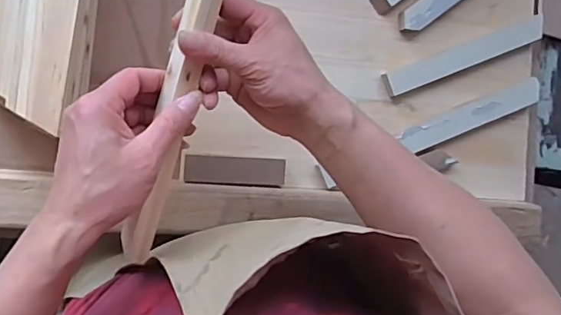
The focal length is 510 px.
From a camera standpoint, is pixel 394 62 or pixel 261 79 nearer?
pixel 261 79

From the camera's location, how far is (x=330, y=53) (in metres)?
0.602

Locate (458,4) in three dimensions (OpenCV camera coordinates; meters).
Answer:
(0.216, -0.189, 0.619)

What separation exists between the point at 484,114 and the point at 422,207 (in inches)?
9.74

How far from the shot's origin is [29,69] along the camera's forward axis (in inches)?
17.99

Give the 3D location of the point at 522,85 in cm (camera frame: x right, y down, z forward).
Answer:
(29.4, -9.0, 63.7)

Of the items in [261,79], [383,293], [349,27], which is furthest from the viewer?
[349,27]

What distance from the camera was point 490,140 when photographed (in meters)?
0.641

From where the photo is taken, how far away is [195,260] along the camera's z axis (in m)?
0.390

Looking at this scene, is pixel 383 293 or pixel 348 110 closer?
pixel 348 110

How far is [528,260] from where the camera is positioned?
0.429m

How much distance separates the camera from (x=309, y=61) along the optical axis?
0.413 meters

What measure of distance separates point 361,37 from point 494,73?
0.591 feet

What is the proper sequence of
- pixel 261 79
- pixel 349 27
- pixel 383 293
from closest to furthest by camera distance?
pixel 261 79 < pixel 383 293 < pixel 349 27

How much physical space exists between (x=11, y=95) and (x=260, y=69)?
0.786 feet

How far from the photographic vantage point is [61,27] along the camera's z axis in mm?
453

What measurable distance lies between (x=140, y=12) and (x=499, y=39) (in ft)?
1.423

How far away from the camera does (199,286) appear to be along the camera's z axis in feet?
1.159

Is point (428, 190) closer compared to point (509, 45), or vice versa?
point (428, 190)

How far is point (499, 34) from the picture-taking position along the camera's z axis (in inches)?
24.76

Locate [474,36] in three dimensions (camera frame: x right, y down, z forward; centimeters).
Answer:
(23.4, -14.8, 62.0)

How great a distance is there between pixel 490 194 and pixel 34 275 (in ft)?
1.696

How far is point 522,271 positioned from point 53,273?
34.4 centimetres
